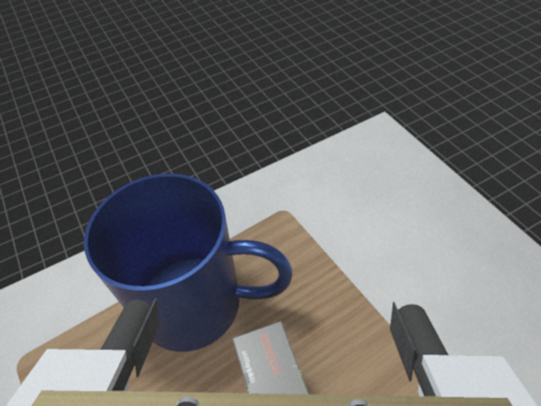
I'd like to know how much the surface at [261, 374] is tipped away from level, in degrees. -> 0 degrees
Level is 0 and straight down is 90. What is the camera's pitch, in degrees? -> 51 degrees
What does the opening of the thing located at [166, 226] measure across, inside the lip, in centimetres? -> 9 centimetres
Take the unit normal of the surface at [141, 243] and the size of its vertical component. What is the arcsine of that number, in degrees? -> 2 degrees
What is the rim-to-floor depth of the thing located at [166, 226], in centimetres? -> 10 centimetres
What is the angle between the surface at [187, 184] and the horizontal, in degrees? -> 88 degrees
